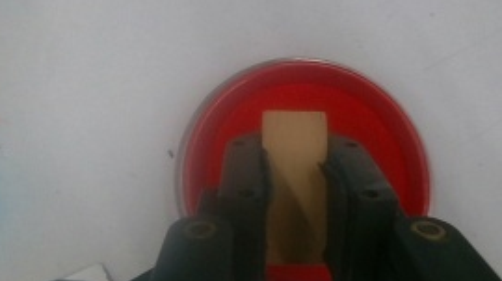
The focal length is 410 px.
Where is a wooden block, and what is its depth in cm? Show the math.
Pixel: (292, 129)
Edge pixels: (294, 112), (294, 263)
Size in pixels = 263 - 112 = 151 px
Real size ≈ 3.4 cm
Depth = focal length × real size / size in pixels = 410 × 3.4 / 151 = 9.2 cm
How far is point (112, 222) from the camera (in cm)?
12.9
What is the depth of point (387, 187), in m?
0.075
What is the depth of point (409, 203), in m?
0.126
